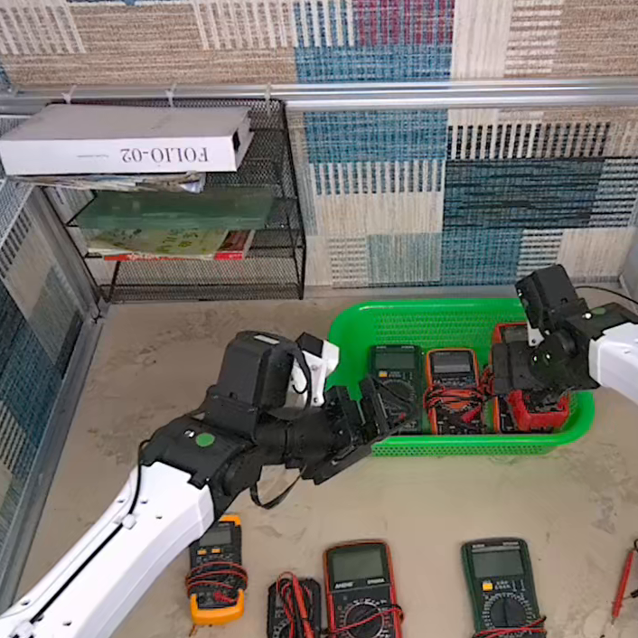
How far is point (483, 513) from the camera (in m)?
0.963
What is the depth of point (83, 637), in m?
0.440
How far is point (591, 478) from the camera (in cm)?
99.8
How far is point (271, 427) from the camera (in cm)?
64.6
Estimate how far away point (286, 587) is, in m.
0.860
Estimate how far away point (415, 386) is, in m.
1.066
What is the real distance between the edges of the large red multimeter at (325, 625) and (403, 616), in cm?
9.5
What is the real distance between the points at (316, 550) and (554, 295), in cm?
46.1
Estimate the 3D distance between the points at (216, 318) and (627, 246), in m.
0.734
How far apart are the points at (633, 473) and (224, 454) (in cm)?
66.0
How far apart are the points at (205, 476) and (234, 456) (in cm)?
3.3
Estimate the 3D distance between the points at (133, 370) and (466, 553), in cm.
62.7
